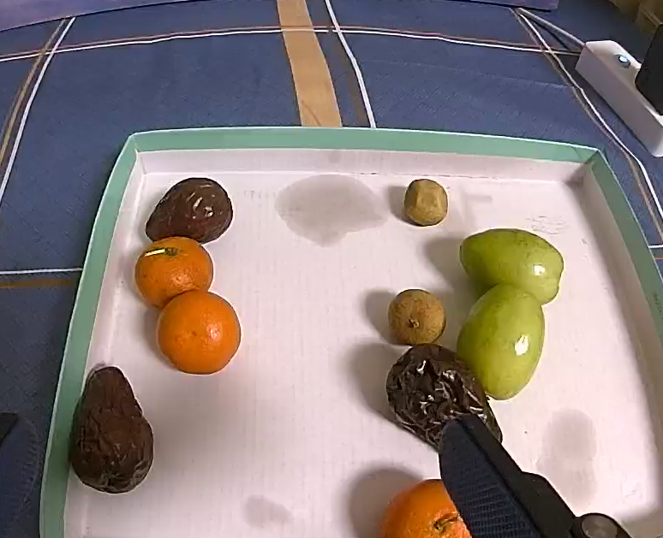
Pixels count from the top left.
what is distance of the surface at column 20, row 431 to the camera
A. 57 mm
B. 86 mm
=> B
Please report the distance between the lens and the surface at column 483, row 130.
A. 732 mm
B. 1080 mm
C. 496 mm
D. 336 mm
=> D
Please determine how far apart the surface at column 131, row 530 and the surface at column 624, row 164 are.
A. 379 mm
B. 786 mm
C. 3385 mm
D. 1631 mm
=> A
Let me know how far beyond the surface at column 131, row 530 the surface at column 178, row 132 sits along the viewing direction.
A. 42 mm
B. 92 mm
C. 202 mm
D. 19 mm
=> B
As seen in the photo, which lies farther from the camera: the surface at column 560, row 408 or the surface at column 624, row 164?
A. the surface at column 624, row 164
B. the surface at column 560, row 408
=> A
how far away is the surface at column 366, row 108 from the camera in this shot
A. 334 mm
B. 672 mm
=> A
